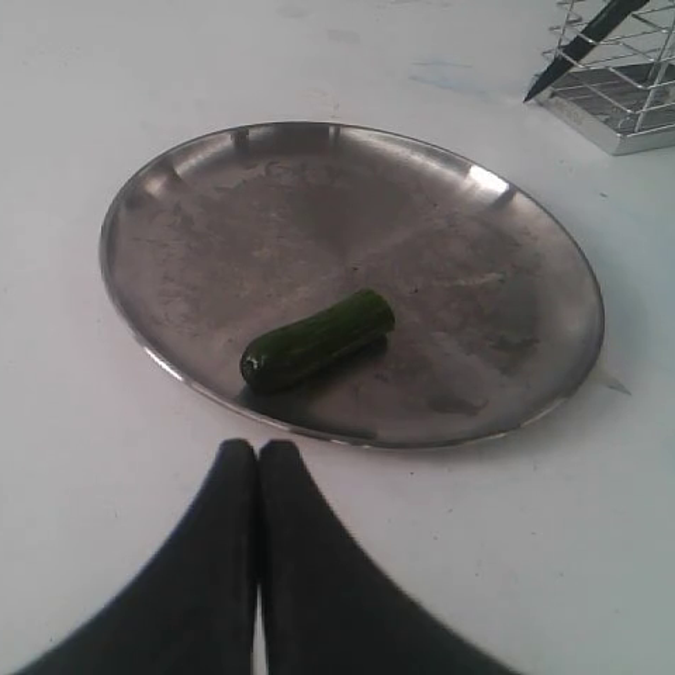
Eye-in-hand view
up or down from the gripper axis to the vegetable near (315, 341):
down
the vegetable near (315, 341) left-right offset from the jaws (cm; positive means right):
2.9
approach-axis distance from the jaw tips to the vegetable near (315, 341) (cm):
18.7
